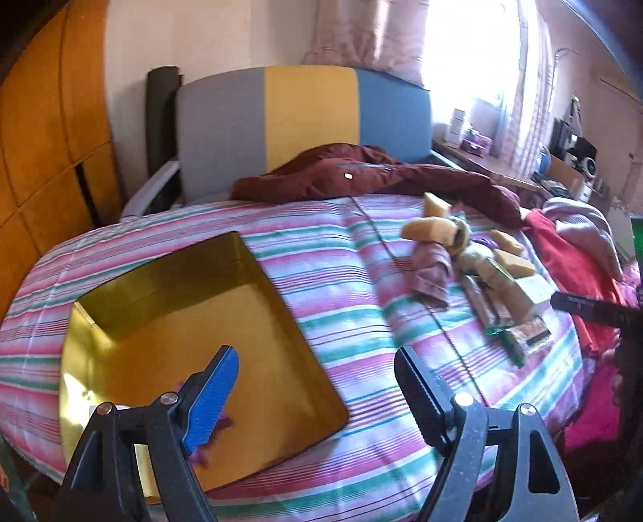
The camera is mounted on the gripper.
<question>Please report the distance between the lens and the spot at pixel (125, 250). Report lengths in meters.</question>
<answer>0.37 m, roughly.</answer>
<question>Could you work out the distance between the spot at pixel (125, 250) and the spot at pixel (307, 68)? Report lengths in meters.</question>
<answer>Around 0.91 m.</answer>
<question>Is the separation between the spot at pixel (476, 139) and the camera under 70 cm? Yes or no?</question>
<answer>No.</answer>
